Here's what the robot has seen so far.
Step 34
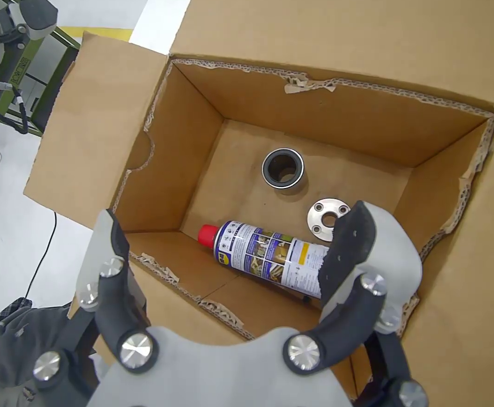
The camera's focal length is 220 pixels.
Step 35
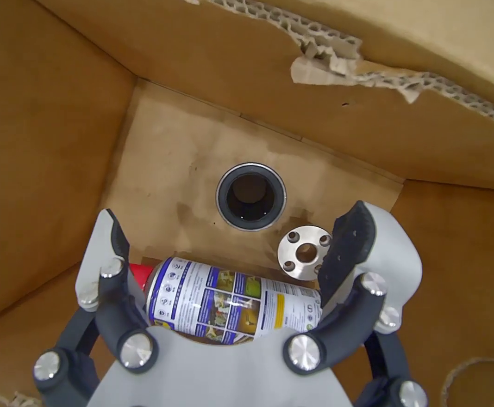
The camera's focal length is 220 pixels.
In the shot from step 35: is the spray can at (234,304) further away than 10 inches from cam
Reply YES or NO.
NO.

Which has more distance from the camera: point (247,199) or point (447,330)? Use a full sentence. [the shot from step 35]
Of point (447,330) and point (247,199), the one sitting further away is point (247,199).

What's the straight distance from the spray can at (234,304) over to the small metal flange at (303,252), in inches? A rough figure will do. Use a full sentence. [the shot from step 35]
From the spray can at (234,304) to the small metal flange at (303,252) it is 3 inches.

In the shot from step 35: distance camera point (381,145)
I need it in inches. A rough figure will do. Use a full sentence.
Point (381,145) sits 6 inches from the camera.

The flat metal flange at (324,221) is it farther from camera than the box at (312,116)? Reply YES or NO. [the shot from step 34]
YES.

